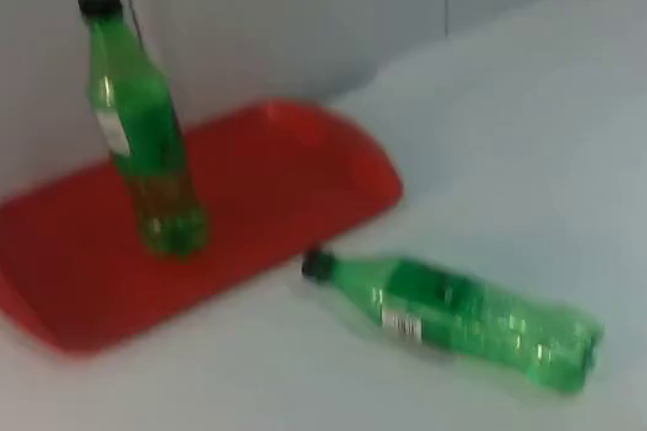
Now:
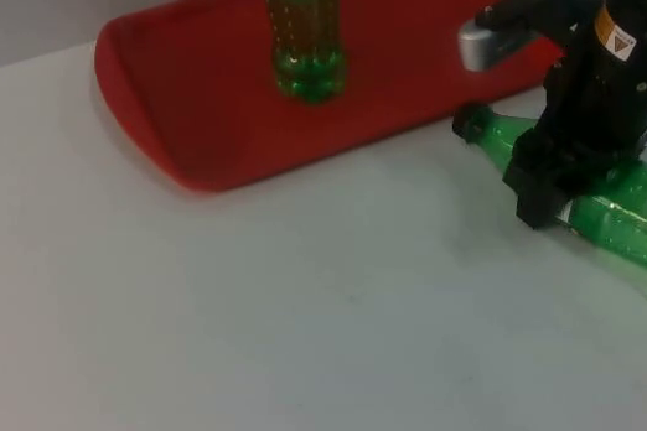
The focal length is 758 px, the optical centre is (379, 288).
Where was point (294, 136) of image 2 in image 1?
[166, 292]
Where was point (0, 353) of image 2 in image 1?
out of view
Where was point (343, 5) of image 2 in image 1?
[200, 163]
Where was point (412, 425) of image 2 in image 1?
out of view
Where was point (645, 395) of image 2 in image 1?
out of view
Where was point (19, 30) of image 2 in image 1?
out of view
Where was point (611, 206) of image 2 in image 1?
[455, 318]
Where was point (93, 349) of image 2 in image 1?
out of view
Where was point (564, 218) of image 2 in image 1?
[419, 330]
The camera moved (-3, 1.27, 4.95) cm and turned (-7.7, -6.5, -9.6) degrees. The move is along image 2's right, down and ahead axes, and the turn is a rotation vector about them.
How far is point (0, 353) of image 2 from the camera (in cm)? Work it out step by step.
Match in image 1: out of view, so can't triangulate
Estimated depth ≈ 48.1 cm
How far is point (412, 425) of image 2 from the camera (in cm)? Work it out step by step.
Match in image 1: out of view, so can't triangulate
Estimated depth ≈ 44.5 cm
